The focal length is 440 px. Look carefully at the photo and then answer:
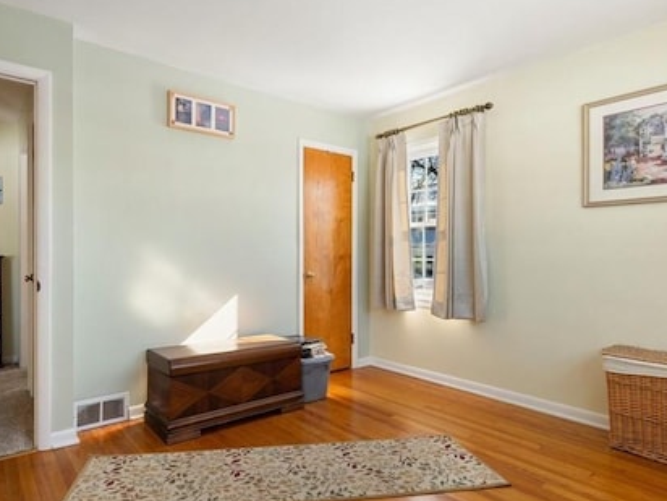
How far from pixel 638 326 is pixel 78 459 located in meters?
3.33

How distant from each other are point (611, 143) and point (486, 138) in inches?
32.9

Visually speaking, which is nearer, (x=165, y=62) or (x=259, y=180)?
(x=165, y=62)

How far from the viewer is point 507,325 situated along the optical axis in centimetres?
352

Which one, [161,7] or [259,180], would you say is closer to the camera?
[161,7]

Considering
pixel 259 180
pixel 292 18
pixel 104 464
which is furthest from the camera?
pixel 259 180

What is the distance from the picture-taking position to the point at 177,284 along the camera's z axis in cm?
308

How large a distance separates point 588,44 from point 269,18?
2.07m

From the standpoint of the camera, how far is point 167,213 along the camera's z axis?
3030mm

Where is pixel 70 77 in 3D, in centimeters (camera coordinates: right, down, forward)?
(-156, -102, 245)

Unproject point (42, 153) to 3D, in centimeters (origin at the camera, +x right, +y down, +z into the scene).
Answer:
(-165, -55, 233)

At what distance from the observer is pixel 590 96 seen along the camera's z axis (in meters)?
3.12

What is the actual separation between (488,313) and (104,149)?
3023 millimetres

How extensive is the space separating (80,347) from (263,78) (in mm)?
2350

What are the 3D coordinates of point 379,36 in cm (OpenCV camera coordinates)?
(26, -133, 284)

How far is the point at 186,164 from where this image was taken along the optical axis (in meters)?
3.15

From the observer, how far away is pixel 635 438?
266cm

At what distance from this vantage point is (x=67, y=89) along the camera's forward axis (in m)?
2.43

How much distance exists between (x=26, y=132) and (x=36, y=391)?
2.19m

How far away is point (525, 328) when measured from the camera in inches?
135

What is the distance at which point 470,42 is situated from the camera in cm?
300

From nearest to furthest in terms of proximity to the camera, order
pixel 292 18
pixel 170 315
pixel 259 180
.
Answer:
1. pixel 292 18
2. pixel 170 315
3. pixel 259 180
